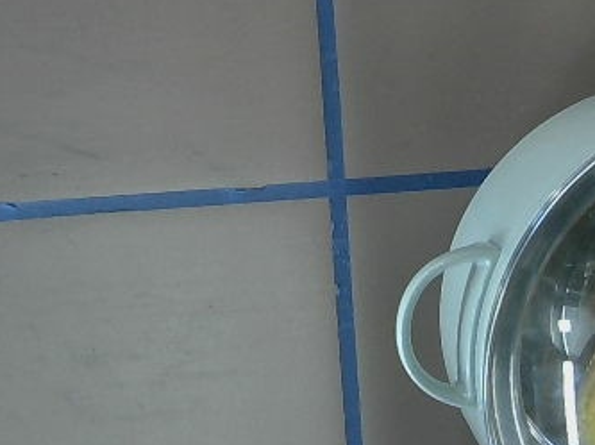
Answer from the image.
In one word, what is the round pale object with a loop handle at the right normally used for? Cooking
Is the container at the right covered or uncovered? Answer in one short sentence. It is covered with a transparent lid.
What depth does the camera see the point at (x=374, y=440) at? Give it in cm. 49.7 cm
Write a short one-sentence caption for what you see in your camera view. A pale green pot with a loop handle sits on a grey surface marked with crossing strips of blue tape.
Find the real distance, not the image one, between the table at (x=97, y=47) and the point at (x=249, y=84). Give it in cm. 8.9 cm
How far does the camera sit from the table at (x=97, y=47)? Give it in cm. 47.0 cm
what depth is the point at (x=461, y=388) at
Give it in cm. 37.3 cm
